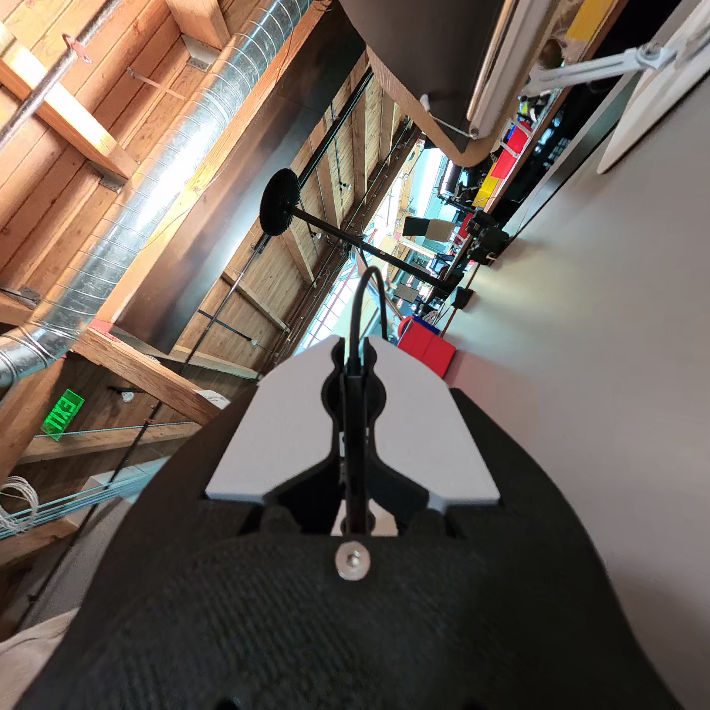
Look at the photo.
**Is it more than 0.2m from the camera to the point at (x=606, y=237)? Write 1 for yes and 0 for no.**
1

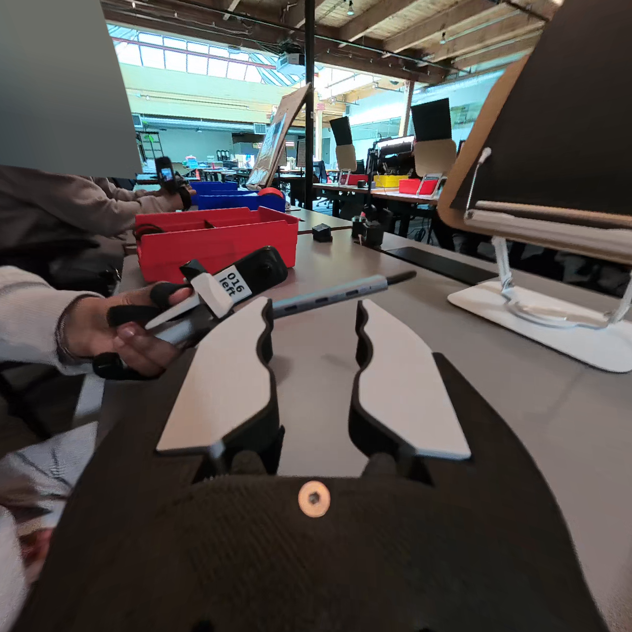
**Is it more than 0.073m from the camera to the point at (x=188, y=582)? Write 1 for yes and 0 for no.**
0

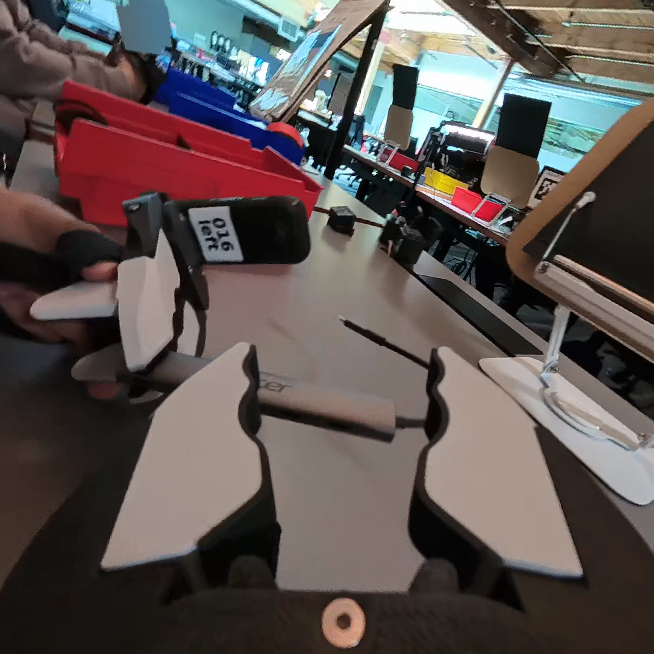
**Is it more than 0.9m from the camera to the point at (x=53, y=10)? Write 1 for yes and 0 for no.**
1

